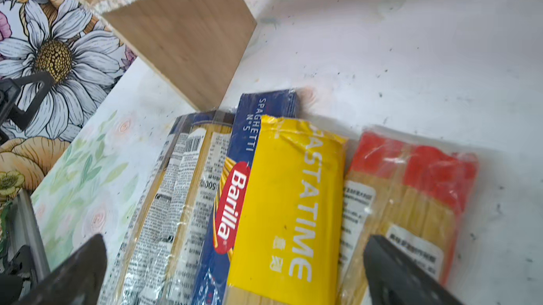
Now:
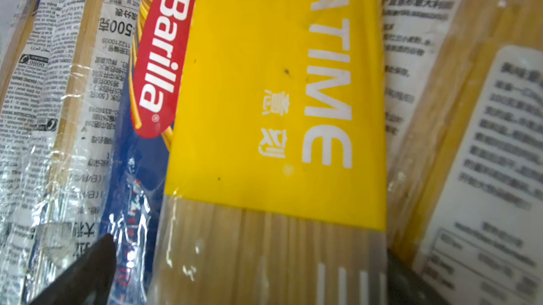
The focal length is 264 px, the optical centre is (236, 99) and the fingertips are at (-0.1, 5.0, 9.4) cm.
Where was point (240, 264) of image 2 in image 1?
out of view
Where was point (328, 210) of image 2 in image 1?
[298, 302]
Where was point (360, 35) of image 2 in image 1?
[323, 212]
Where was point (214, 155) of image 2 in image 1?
[249, 266]
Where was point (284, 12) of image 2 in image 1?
[286, 196]
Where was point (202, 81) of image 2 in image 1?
[247, 227]
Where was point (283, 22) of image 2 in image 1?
[285, 202]
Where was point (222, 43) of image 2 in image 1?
[257, 208]
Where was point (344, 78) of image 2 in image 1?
[312, 235]
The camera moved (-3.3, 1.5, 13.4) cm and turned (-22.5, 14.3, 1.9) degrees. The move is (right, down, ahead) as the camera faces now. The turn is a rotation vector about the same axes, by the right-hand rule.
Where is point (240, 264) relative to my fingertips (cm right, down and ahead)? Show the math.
Match in image 1: out of view, so can't triangulate
Depth ≈ 8.3 cm
Right of the camera ≈ 0.1 cm
Down from the camera ≈ 4.8 cm
Offset = (right, down, depth) - fingertips = (0.1, 4.8, 8.3) - (-0.1, 5.0, 9.4) = (0.2, -0.2, -1.1) cm
Would closing now pinch that exact spot? yes
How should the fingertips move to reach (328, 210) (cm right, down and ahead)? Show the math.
Match in image 1: (298, 302)
Lens distortion: small
Corrected for the turn = (298, 302) rotated by (22.5, -14.3, -1.9) degrees = (229, 166)
Parallax in x = 229 - 328 = -99 px
Pixels from centre = 229 - 236 = -7 px
Depth = (focal length · move right - pixels from centre · move ahead) / parallax = (264 · (-3.3) - (-7) · 13.4) / (-99) = (-871.2 - (-93.8)) / (-99) = -777.4 / (-99) = 7.9 cm
Right of the camera ≈ 2.8 cm
Down from the camera ≈ 3.1 cm
Offset = (right, down, depth) - fingertips = (2.8, 3.1, 7.9) - (-0.1, 5.0, 9.4) = (2.9, -1.9, -1.5) cm
Would closing now pinch that exact spot? no
